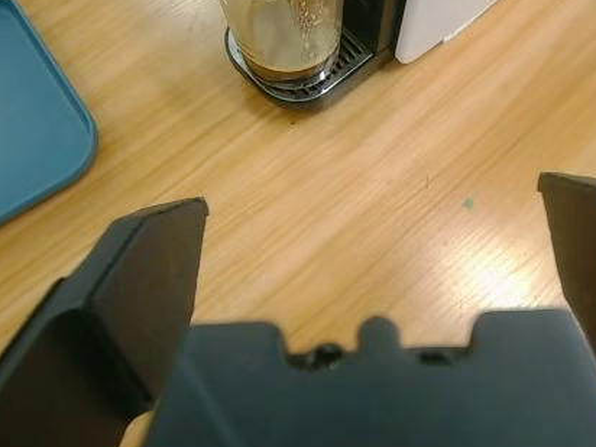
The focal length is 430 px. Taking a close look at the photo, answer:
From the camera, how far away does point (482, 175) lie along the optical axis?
28.7 cm

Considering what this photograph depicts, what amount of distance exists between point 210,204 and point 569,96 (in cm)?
27.4

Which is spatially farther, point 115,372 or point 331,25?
point 331,25

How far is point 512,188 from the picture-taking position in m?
0.282

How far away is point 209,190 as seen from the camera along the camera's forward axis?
0.294 meters

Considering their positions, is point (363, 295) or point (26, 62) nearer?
point (363, 295)

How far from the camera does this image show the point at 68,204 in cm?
29.5

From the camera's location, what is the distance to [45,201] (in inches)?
11.65

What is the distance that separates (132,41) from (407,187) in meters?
0.220

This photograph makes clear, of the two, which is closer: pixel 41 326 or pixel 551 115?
pixel 41 326

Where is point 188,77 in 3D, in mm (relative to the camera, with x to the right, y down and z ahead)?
(-75, -102, 317)

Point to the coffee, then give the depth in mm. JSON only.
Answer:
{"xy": [285, 73], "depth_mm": 267}

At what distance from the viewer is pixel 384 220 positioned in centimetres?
28.1

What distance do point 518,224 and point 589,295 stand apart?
21.0 centimetres

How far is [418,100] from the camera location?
0.305m

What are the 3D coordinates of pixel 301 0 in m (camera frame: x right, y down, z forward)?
(0.002, -0.109, 0.215)

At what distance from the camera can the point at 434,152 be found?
0.962ft

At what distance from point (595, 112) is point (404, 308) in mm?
212
